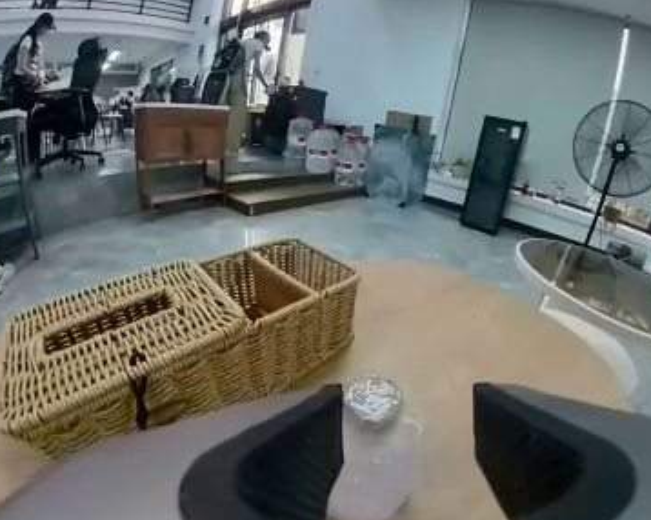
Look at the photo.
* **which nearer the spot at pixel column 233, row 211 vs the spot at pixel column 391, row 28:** the spot at pixel column 233, row 211
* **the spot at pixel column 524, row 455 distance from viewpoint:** 0.05 metres
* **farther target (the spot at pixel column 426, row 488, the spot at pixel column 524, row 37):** the spot at pixel column 524, row 37
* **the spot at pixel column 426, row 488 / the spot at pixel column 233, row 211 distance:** 2.29 metres
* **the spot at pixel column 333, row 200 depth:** 2.79 metres
